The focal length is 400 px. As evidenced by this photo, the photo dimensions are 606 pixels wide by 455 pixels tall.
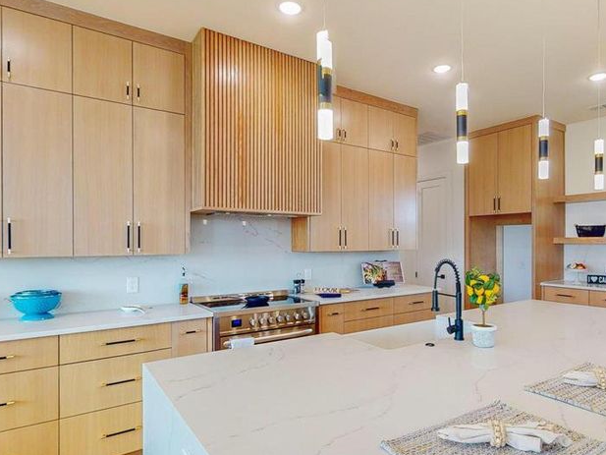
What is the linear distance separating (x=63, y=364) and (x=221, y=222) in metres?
1.54

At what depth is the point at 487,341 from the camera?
1804 mm

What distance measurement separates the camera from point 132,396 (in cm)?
266

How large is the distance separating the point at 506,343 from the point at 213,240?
2.43 meters

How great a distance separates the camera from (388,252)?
462cm

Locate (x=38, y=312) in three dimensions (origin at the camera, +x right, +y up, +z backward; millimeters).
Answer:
(-1635, -538, -2686)

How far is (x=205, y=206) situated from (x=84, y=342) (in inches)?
44.2

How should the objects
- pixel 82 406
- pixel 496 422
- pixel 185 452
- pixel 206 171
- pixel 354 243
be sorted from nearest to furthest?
pixel 496 422
pixel 185 452
pixel 82 406
pixel 206 171
pixel 354 243

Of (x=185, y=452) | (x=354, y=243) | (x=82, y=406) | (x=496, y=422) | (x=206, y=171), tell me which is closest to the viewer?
(x=496, y=422)

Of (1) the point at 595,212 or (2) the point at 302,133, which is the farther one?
(1) the point at 595,212

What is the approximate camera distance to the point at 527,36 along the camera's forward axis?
2761 mm

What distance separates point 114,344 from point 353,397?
1.89m

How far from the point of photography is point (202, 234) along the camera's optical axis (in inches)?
137

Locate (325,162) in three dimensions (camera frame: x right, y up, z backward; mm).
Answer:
(228, 604, -3797)

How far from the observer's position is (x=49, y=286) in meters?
2.91

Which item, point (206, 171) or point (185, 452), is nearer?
point (185, 452)

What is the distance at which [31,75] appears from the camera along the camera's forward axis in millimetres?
2668

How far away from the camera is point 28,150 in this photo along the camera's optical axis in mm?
2666

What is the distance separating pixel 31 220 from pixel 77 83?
3.05ft

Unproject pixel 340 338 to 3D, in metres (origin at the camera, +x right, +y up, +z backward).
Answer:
(0.19, -0.55, -2.00)

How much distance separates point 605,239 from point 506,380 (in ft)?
12.3

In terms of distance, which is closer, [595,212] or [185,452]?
[185,452]

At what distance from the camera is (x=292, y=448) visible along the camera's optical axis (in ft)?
3.13
